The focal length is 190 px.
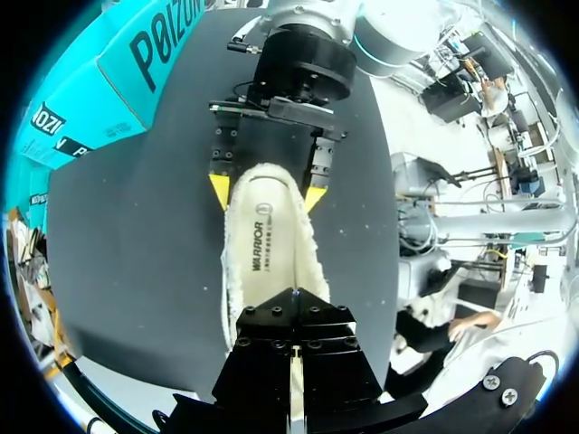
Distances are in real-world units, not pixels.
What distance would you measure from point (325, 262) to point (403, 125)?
1.647m

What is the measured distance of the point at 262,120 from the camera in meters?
0.229

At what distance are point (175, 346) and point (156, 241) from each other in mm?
145

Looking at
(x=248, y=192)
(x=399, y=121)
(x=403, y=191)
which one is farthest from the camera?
(x=399, y=121)

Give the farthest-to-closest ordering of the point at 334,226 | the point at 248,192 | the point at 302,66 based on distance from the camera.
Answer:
1. the point at 334,226
2. the point at 248,192
3. the point at 302,66

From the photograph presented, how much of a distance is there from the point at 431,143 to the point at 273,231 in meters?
1.996

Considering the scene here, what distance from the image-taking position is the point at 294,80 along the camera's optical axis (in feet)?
0.334

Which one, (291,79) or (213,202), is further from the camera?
(213,202)

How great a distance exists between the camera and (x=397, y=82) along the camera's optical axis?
1.262m

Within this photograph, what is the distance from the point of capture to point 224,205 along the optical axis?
17.3 centimetres

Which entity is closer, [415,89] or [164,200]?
[164,200]

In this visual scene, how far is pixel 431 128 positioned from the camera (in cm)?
145.3

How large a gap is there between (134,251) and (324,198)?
259 millimetres

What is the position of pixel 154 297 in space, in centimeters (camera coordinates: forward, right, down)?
(17.9, -17.8, 9.4)

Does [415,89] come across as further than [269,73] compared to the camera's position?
Yes

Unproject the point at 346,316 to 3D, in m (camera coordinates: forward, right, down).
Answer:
(0.077, 0.023, 0.043)

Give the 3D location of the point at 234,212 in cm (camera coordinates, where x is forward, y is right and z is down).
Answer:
(16.3, -5.3, -0.8)

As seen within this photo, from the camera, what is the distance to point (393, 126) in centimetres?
125.0

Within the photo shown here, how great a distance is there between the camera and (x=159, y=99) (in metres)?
0.185

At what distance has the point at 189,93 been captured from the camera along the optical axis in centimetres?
19.9

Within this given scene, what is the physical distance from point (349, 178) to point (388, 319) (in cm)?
24.7

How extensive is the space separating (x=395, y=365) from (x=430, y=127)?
231.7 cm

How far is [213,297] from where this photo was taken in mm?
201
